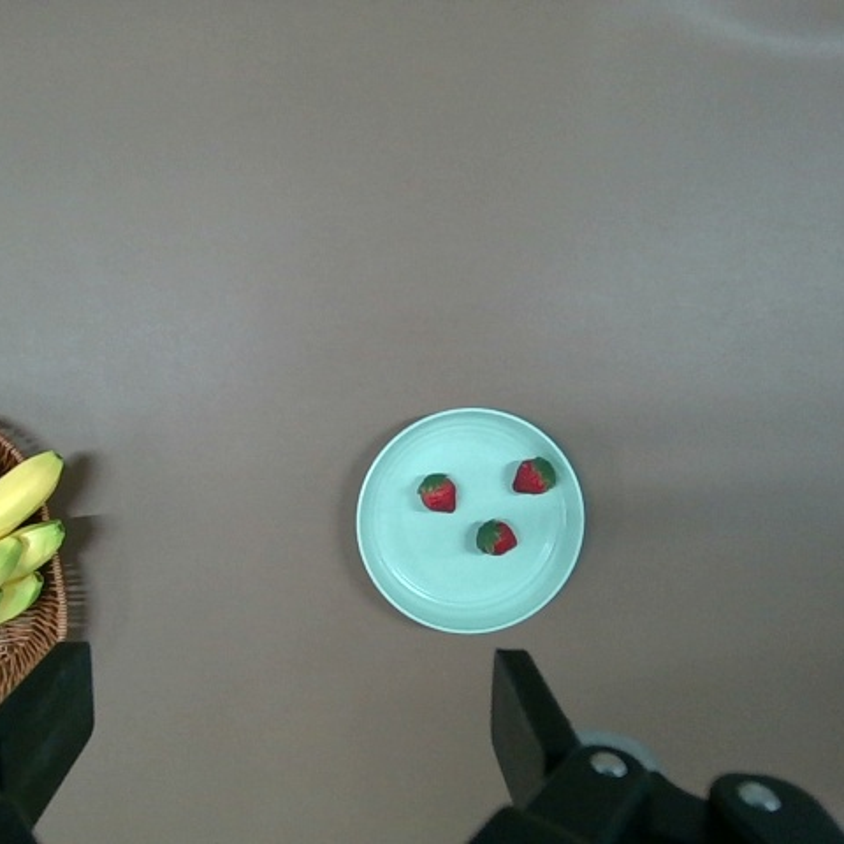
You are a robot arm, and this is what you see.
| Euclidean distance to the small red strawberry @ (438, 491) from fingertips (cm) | 43 |
